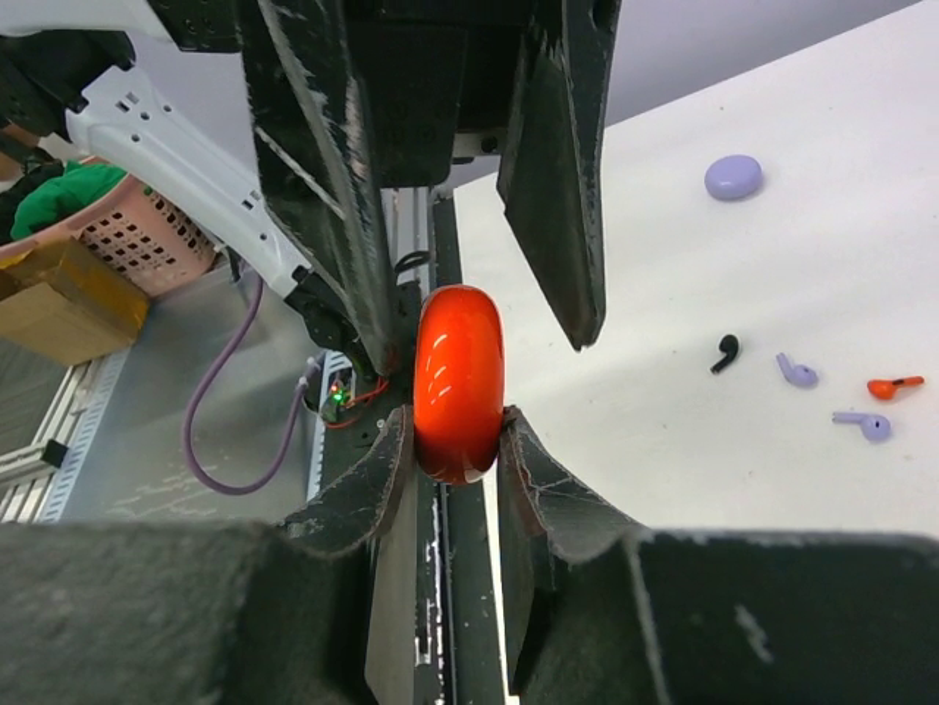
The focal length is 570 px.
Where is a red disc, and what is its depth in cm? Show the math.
Pixel: (461, 359)
Edge pixels: (454, 483), (464, 287)
Size in the image = √((464 - 454)² + (483 - 287)²) = 196 px
Actual size ≈ 4.4 cm
Distance from the camera = focal length × actual size / size in the image = 570 × 4.4 / 196 = 12.8 cm
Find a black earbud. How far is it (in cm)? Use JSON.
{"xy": [728, 345], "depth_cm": 43.8}
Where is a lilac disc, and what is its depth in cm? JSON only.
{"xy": [735, 176], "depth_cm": 52.7}
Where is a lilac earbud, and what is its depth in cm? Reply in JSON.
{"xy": [800, 375], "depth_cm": 40.5}
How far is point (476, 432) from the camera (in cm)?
12.2
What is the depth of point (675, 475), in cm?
40.4
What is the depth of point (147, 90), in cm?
41.7
